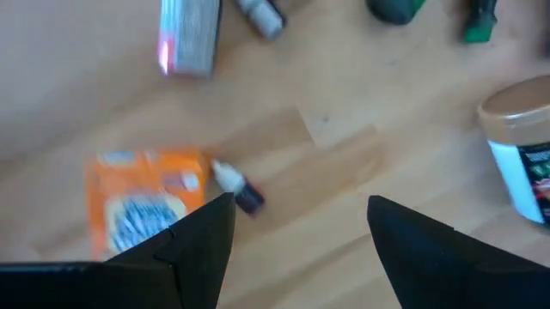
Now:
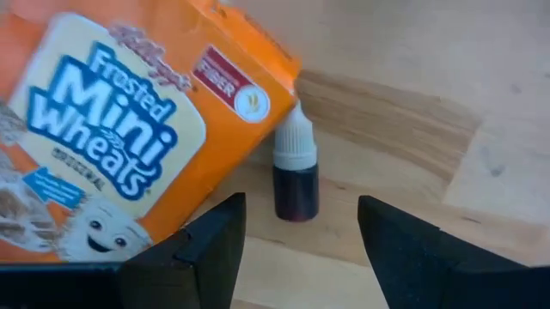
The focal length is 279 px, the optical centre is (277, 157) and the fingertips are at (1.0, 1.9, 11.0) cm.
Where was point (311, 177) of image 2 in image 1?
[247, 188]
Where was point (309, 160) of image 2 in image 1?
[241, 184]
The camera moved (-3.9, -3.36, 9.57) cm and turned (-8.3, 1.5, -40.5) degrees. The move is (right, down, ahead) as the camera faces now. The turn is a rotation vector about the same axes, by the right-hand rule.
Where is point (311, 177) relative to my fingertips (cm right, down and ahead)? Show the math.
In image 1: (247, 188)
Lens distortion: small
With the camera's turn undone = (247, 188) rotated by (8.3, -1.5, 40.5) degrees = (241, 121)
Disparity in x = 241 - 311 = -70 px
Pixels from centre = 241 - 277 = -36 px
Depth = (focal length * move right - pixels from centre * move ahead) / disparity = (279 * (-3.9) - (-36) * 9.57) / (-70) = (-1088.1 - (-344.52)) / (-70) = -743.58 / (-70) = 10.6 cm
Right of the camera = (x - centre x) * depth / focal length = (311 - 277) * 10.6 / 279 = 1.3 cm
Down from the camera = (y - centre y) * depth / focal length = (177 - 157) * 10.6 / 279 = 0.8 cm
Offset = (right, down, depth) - fingertips = (1.3, 0.8, 10.6) - (1.0, 1.9, 11.0) = (0.3, -1.1, -0.4) cm
Between the fingers? maybe
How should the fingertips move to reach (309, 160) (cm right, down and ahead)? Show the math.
In image 1: (241, 184)
Lens distortion: small
With the camera's turn undone = (241, 184) rotated by (8.3, -1.5, 40.5) degrees = (239, 114)
Disparity in x = 239 - 309 = -70 px
Pixels from centre = 239 - 277 = -38 px
Depth = (focal length * move right - pixels from centre * move ahead) / disparity = (279 * (-3.9) - (-38) * 9.57) / (-70) = (-1088.1 - (-363.66)) / (-70) = -724.44 / (-70) = 10.3 cm
Right of the camera = (x - centre x) * depth / focal length = (309 - 277) * 10.3 / 279 = 1.2 cm
Down from the camera = (y - centre y) * depth / focal length = (160 - 157) * 10.3 / 279 = 0.1 cm
Offset = (right, down, depth) - fingertips = (1.2, 0.1, 10.3) - (1.0, 1.9, 11.0) = (0.2, -1.8, -0.7) cm
Between the fingers? no
